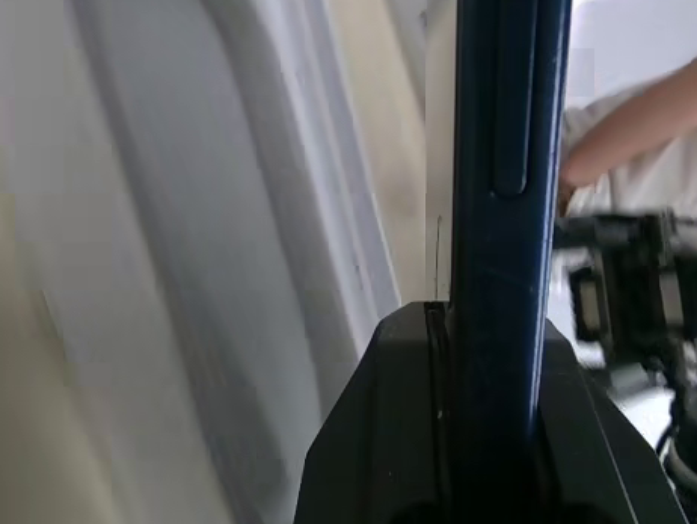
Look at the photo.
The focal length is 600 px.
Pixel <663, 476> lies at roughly 2.4 in from the camera.
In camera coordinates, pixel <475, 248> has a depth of 2.3 in.
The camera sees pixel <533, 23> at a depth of 2.2 in.
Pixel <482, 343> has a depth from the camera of 2.4 in.
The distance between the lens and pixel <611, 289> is 9.4 in.
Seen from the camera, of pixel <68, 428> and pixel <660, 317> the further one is pixel <660, 317>.
